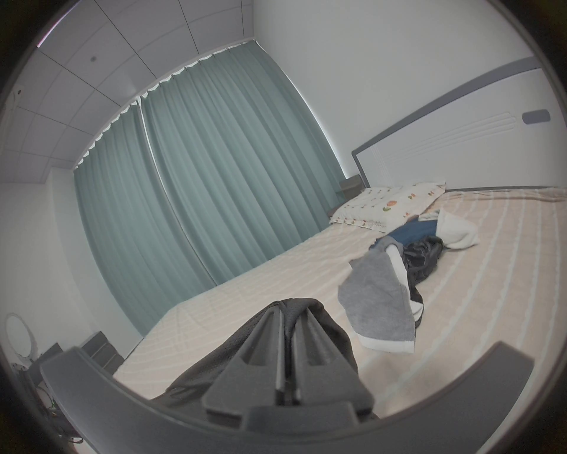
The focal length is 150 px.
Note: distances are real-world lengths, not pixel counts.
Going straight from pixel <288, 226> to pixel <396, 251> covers 1.21 meters.
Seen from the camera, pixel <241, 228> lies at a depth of 1.44 meters.
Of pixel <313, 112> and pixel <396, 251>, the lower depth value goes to pixel <396, 251>.
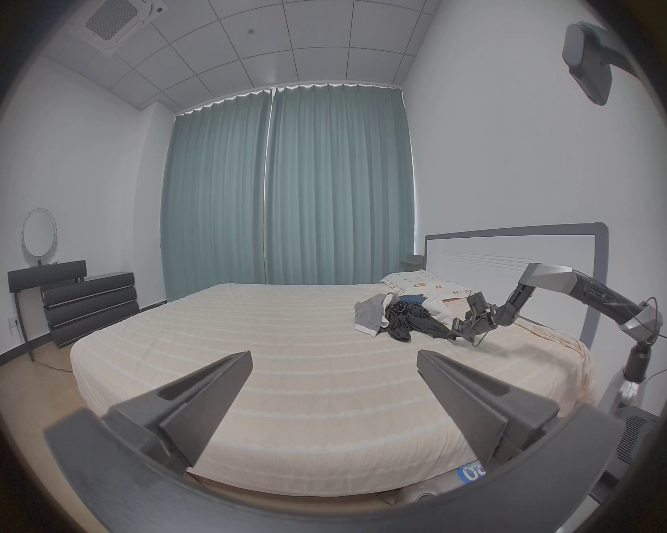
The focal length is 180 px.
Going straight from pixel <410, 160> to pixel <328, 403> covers 2.34 meters.
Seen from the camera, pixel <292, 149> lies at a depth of 1.83 meters.
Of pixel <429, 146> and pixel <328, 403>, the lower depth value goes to pixel <328, 403>.
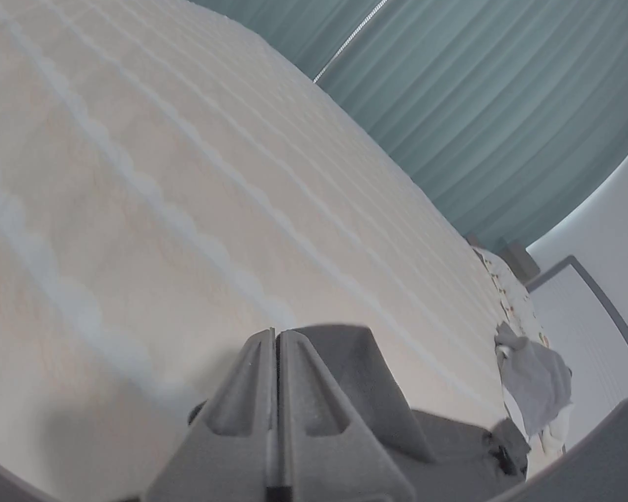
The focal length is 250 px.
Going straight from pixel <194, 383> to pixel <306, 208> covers 0.19 meters.
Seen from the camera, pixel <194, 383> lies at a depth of 0.10 meters.
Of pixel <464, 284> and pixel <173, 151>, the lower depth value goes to pixel <173, 151>.
